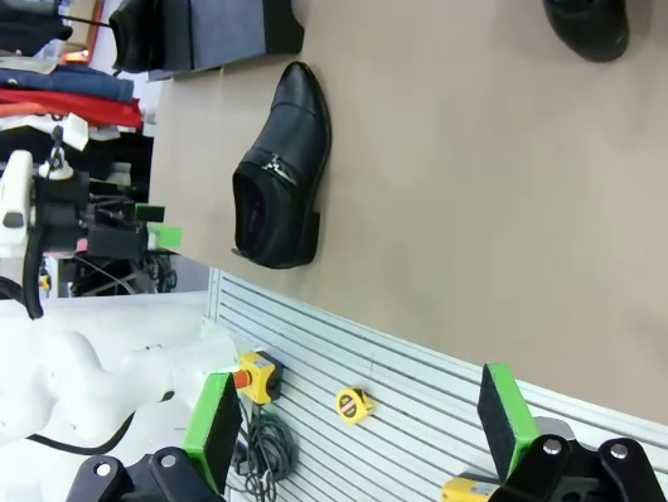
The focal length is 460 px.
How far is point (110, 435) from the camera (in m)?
0.697
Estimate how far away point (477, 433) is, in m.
0.576
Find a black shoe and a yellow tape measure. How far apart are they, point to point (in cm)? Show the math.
Black shoe: pixel (277, 178), depth ≈ 53.3 cm
Yellow tape measure: pixel (353, 402), depth ≈ 70.8 cm
Difference across the image ≈ 34.4 cm
Depth difference = 70.8 − 53.3 = 17.5 cm
Distance = √(difference across the image² + depth difference²) = √(34.4² + 17.5²) = 38.6 cm
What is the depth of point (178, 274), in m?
3.050
